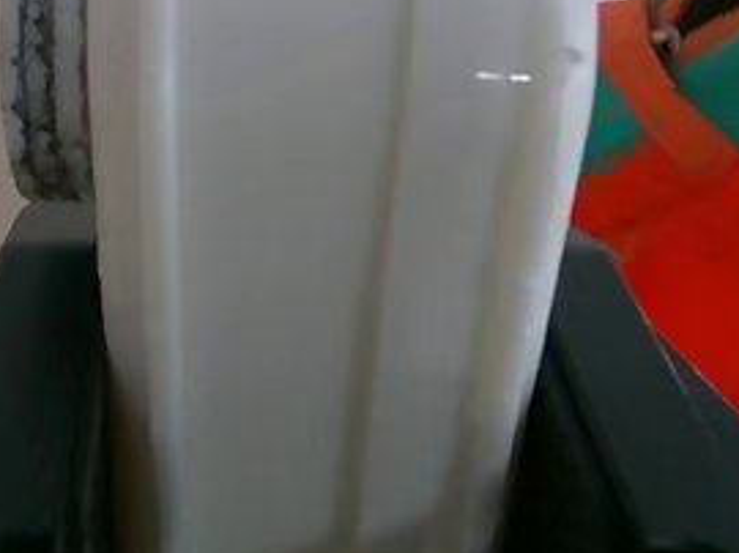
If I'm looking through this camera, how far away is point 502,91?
0.061m

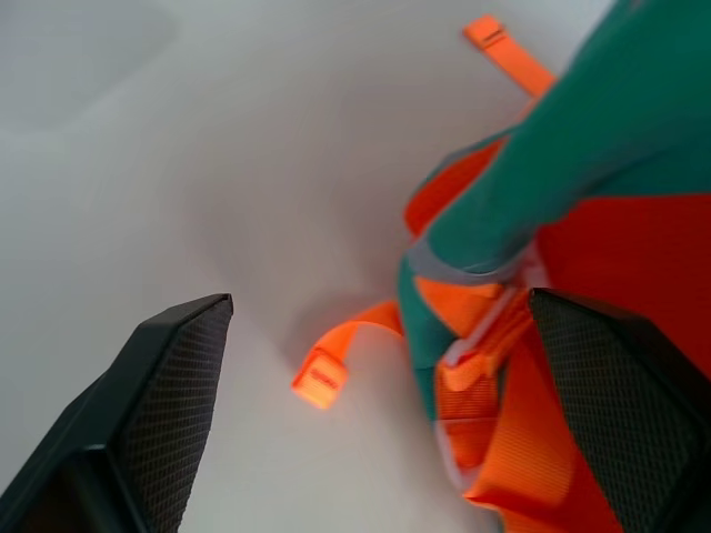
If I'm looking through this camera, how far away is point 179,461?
0.071m

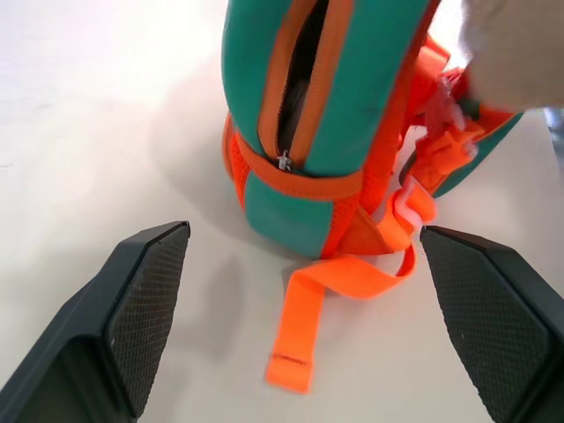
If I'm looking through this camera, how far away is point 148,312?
0.072m

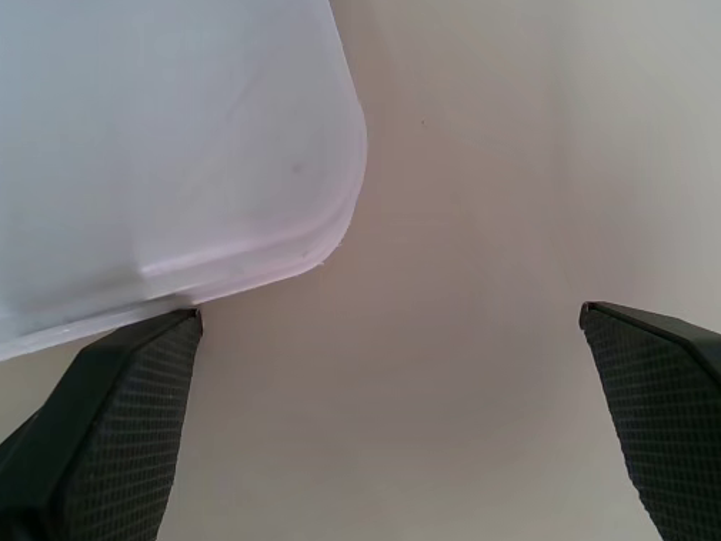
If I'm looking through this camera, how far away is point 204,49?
0.093m

